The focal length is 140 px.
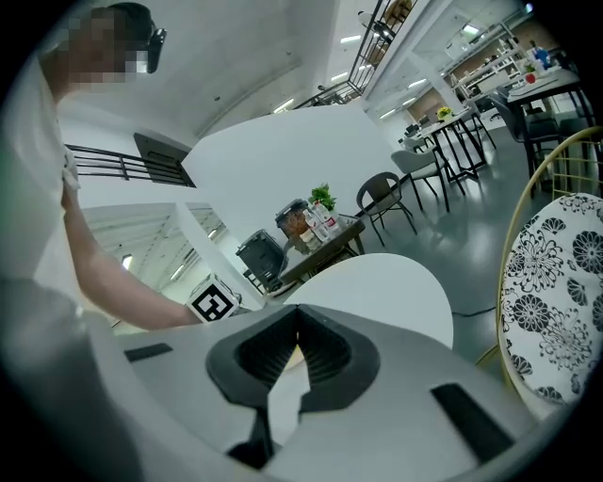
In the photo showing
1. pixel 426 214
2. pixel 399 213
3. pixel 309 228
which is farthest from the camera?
pixel 399 213

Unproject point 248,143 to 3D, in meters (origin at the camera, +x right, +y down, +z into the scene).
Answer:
(-1.092, -1.976, 2.568)

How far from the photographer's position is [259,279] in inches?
92.73

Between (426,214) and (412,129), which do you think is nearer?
(426,214)

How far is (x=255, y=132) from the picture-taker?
8.253 feet

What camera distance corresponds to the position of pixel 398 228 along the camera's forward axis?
156.2 centimetres

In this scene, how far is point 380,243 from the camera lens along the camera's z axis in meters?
1.593

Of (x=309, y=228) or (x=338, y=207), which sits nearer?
(x=309, y=228)

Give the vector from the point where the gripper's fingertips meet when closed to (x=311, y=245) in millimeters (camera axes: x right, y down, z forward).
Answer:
(98, 10, 1056)

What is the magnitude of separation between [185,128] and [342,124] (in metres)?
5.576

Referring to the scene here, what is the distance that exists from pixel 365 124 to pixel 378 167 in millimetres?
997

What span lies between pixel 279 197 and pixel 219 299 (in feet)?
8.924

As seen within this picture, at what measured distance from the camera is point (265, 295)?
107.61 inches

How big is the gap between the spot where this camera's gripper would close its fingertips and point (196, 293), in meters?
0.191

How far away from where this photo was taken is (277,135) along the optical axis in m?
2.523

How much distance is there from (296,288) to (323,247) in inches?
62.51

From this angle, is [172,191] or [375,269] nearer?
[375,269]

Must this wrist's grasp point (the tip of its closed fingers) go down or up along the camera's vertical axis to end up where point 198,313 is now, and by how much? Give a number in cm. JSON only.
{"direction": "down", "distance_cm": 7.2}

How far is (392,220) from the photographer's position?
1790mm

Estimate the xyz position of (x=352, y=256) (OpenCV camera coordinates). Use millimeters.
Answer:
(442, 160, 1150)

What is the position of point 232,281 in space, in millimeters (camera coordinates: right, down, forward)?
(-1157, 755, 2224)

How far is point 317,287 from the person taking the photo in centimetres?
47.8

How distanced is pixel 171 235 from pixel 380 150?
17.428 feet

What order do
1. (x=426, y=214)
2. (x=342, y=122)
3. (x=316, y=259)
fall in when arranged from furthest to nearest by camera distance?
1. (x=342, y=122)
2. (x=426, y=214)
3. (x=316, y=259)

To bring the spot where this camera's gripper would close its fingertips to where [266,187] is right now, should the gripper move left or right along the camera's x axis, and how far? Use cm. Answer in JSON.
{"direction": "left", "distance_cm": 68.1}

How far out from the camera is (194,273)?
203.32 inches

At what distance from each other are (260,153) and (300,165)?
85.7 cm
